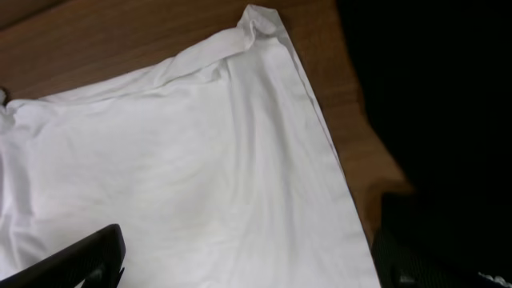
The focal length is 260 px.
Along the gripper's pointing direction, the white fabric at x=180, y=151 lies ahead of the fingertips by 231 millimetres.
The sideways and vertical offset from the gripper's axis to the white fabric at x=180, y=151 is 97 millimetres left and 79 millimetres down.
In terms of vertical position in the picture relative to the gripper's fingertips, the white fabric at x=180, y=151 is further up.
